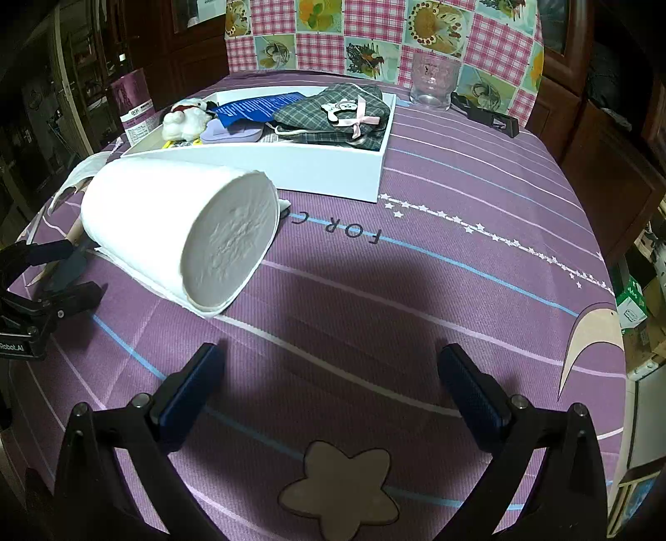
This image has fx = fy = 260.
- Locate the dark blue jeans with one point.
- The camera can't see the dark blue jeans from here.
- distance from camera to point (159, 354), in metres?
- 0.108 meters.
- Give a pixel on the roll, and its distance along the optical axis in metres.
- (182, 229), 0.085 meters
